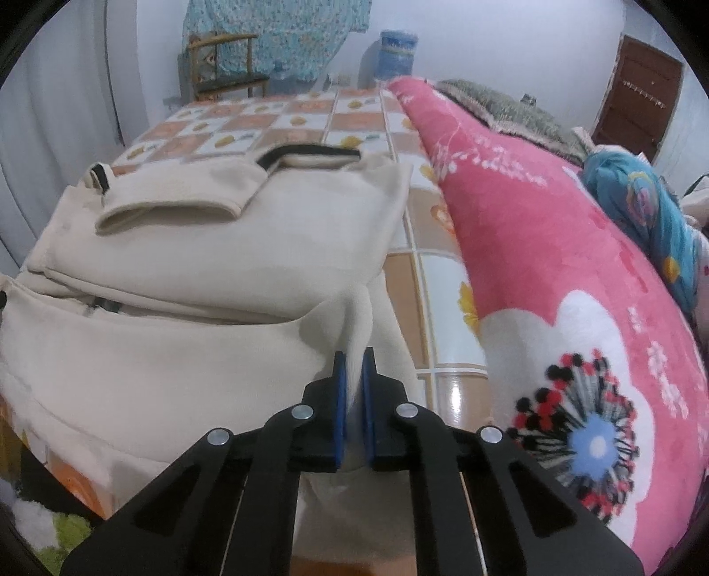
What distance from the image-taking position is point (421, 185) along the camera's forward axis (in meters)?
0.27

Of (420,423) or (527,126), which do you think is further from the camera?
(527,126)

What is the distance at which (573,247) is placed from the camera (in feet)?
0.65

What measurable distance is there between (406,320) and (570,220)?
0.26 meters

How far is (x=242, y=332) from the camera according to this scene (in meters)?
0.15

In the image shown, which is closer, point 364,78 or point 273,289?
point 273,289

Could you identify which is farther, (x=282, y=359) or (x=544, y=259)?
(x=544, y=259)

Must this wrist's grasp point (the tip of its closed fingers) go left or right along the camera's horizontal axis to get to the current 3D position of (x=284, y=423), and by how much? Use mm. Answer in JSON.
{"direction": "left", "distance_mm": 21}

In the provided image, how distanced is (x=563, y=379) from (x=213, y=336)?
0.712 feet

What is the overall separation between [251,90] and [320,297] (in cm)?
181.0

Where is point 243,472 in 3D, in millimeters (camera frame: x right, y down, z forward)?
(-30, 51, 61)

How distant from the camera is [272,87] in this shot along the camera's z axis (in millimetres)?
1449

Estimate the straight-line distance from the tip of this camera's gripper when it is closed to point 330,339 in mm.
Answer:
20

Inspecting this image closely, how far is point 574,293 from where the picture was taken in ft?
0.52

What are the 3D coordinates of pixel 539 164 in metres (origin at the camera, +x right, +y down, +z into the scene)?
(0.338, -0.231, 0.365)

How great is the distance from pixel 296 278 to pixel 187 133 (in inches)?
17.67

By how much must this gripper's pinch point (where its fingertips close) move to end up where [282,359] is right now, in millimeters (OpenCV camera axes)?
(-37, -1, 12)

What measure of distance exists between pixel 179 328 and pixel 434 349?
0.16m

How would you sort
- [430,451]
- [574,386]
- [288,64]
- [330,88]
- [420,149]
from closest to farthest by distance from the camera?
[430,451]
[574,386]
[420,149]
[288,64]
[330,88]

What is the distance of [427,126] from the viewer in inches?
15.15

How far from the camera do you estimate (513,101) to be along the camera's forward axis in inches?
18.50

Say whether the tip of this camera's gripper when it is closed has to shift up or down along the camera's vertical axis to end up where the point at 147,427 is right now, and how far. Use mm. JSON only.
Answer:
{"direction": "down", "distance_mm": 41}

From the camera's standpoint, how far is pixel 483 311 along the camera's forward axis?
0.611 feet

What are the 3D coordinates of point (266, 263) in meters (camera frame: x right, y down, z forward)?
(-0.053, -0.019, 0.168)

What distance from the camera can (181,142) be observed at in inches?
13.75

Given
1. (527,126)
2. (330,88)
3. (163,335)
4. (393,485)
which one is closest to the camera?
(393,485)
